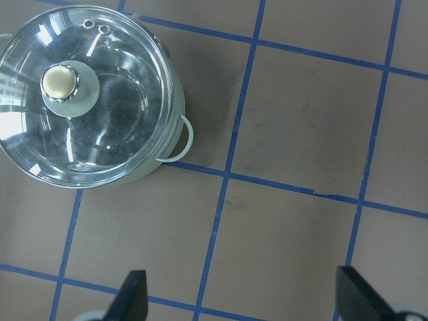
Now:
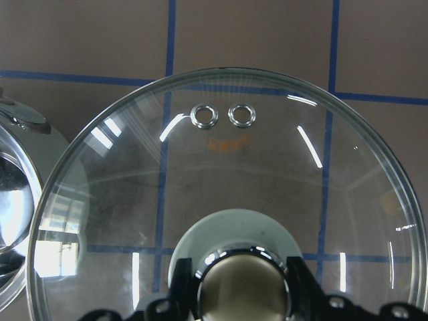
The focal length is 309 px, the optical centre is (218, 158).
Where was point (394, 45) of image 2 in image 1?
out of view
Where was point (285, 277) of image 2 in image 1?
moved
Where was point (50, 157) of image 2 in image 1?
[172, 71]
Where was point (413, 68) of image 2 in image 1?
out of view
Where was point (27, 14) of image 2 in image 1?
out of view
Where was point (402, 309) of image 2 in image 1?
on the gripper
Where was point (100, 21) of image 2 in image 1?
out of view
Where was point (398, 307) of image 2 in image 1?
on the gripper
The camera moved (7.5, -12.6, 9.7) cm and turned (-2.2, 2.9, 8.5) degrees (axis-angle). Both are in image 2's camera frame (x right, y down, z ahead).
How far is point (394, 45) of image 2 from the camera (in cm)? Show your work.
In image 1: out of view, so can't triangulate
Depth by eye ≈ 45.3 cm
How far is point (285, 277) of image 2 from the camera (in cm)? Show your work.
In image 1: it moved, so can't triangulate
Depth by eye ≈ 13.1 cm
